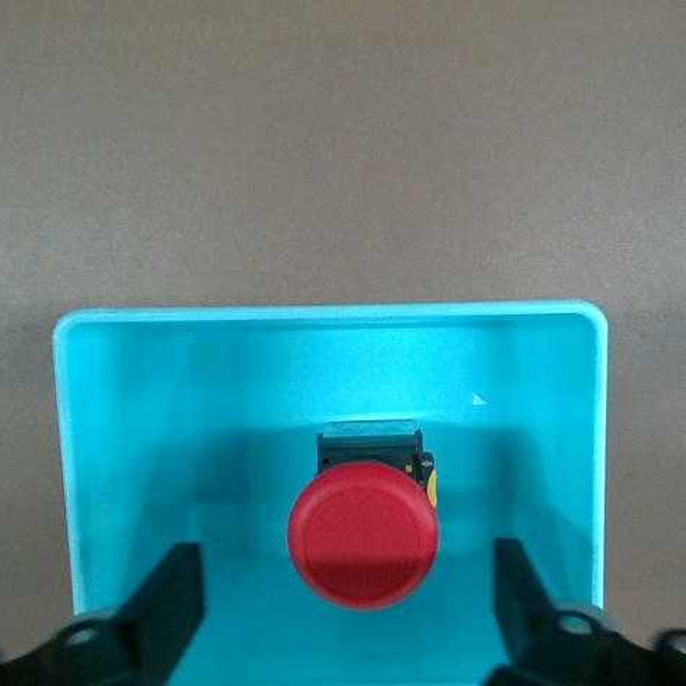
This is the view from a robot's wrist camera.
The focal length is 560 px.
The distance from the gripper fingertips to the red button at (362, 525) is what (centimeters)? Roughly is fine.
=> 2
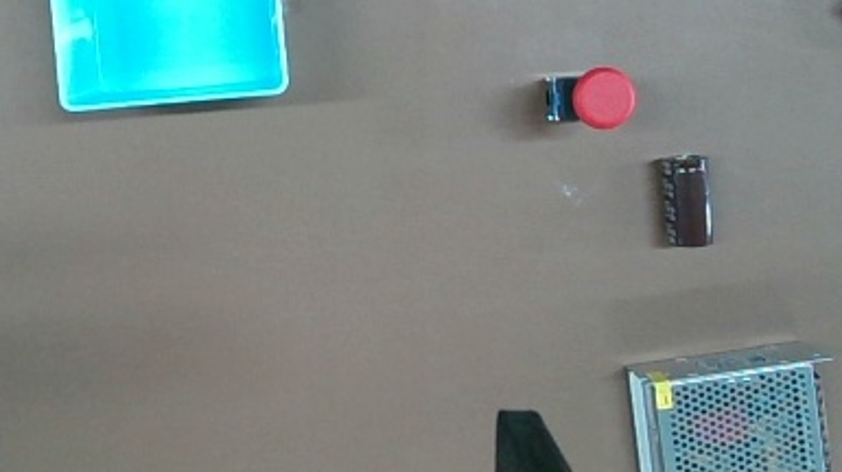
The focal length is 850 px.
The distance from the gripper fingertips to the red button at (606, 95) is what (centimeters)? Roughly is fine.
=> 43
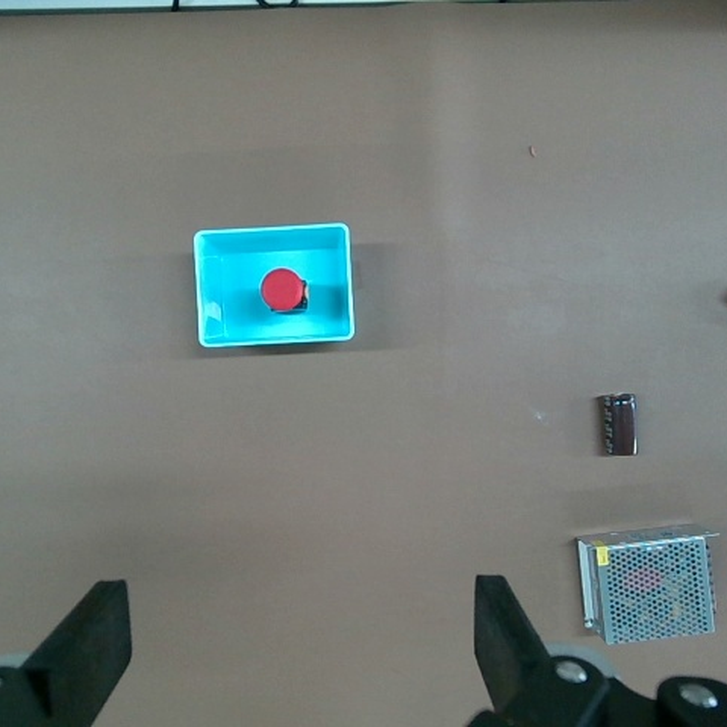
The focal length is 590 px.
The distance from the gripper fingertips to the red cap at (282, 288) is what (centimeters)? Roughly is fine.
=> 41
